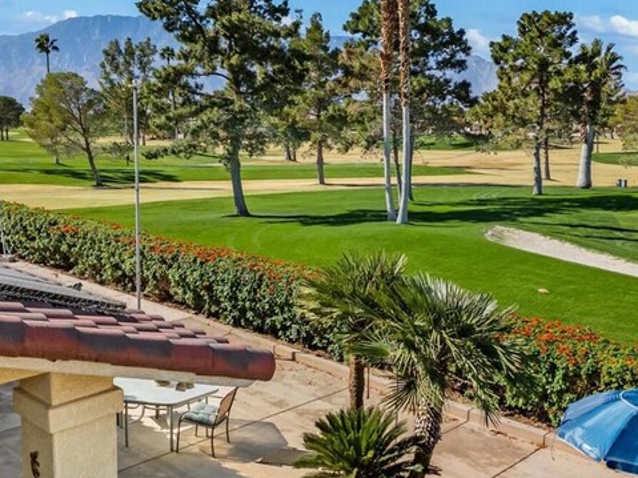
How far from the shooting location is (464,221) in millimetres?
31936

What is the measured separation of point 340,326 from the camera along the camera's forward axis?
34.3 feet

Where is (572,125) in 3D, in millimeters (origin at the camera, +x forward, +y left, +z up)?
(47056, -17308, 7744)

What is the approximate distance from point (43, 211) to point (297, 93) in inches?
610

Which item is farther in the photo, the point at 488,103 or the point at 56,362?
the point at 488,103

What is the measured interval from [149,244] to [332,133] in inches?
1406

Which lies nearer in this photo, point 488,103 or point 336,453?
point 336,453

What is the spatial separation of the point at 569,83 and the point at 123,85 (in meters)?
41.5

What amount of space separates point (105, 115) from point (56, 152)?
5031mm

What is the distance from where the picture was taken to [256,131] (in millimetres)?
34159

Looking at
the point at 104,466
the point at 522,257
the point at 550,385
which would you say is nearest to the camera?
the point at 104,466

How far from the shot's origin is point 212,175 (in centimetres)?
6740

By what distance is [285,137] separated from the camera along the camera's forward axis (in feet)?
122

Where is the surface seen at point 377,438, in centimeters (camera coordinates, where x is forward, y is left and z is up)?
(806, -68, -233)

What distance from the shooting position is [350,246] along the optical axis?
25.3 meters

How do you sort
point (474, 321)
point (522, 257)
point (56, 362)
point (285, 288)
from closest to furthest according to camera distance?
point (56, 362) < point (474, 321) < point (285, 288) < point (522, 257)

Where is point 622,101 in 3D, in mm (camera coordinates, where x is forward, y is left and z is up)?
(76190, -33684, 15220)

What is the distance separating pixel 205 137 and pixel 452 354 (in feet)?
90.1

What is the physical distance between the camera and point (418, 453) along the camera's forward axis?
27.2ft

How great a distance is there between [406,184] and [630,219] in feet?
40.9

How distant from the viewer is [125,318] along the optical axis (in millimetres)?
4838

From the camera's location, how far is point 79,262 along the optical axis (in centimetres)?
2113

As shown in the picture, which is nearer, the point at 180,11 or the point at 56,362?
the point at 56,362
